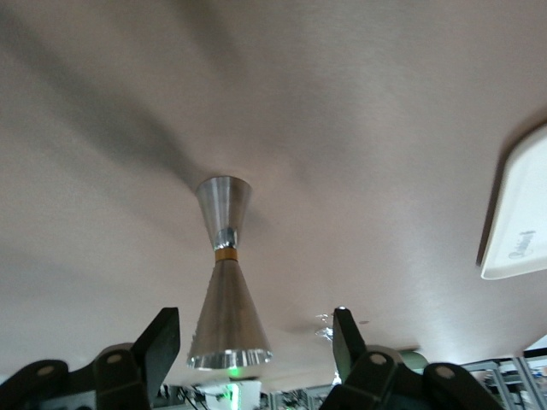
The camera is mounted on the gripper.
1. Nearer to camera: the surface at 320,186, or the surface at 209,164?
the surface at 209,164
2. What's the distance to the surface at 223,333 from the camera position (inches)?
around 7 inches
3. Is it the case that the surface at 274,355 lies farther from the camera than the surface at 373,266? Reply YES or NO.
YES
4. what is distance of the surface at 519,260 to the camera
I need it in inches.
around 17 inches
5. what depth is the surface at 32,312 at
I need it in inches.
around 16 inches
